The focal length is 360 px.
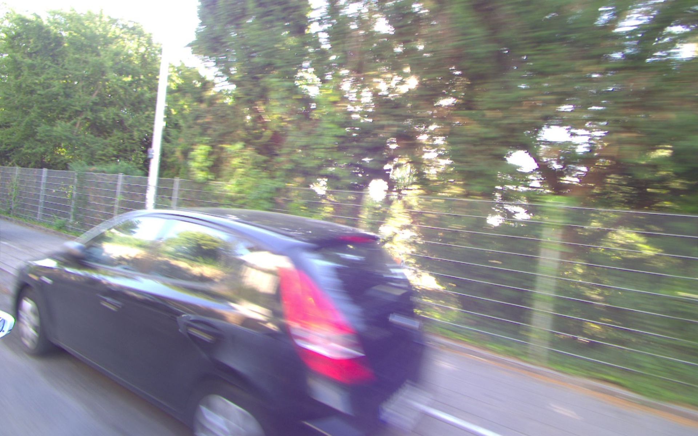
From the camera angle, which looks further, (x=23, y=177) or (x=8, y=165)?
(x=8, y=165)

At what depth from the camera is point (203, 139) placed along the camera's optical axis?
751 centimetres

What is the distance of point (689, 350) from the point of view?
3.65m

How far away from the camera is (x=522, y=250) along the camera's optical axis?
4.47 m

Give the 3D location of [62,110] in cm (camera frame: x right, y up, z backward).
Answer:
(-1057, 413, -1316)

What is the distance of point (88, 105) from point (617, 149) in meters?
16.1

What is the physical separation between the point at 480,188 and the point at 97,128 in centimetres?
1638

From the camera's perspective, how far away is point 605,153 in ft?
14.4

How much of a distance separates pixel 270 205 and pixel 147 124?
402 inches

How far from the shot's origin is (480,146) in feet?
15.4

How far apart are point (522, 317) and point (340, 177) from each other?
350 centimetres

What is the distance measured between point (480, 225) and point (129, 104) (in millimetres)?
14471

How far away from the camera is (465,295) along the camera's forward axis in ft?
17.4

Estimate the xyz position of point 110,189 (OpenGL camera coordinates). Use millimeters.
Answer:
(-6777, 1036, -10127)

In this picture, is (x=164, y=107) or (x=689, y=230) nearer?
(x=689, y=230)

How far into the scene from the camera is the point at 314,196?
20.1ft

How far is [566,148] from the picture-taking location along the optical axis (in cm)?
415

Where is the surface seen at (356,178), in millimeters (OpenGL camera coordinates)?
(87, 757, -5740)

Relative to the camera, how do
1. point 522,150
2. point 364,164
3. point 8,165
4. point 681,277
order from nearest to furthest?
point 681,277 < point 522,150 < point 364,164 < point 8,165

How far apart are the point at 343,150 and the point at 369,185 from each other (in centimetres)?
87

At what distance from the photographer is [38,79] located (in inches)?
484

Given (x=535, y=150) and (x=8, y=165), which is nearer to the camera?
(x=535, y=150)

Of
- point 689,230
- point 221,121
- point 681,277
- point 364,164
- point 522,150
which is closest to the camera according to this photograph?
point 681,277
